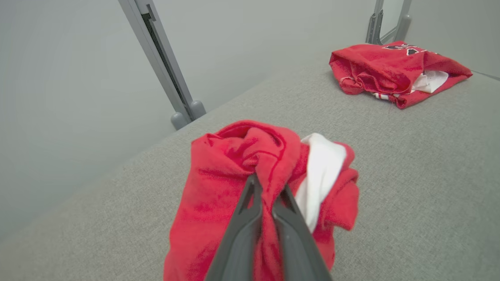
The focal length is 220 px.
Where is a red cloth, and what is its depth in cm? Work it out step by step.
Location: (373, 68)
Edges: (331, 55), (448, 88)
Apparent span = √((448 − 331)² + (88 − 55)²) = 122 px
Physical span ≈ 20.9 cm
Depth = focal length × physical span ÷ apparent span = 220 × 20.9 ÷ 122 = 37.7 cm
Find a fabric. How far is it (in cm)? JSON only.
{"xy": [442, 251], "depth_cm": 21.1}
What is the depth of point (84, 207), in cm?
29.9
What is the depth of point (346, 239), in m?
0.222
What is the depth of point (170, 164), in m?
0.326
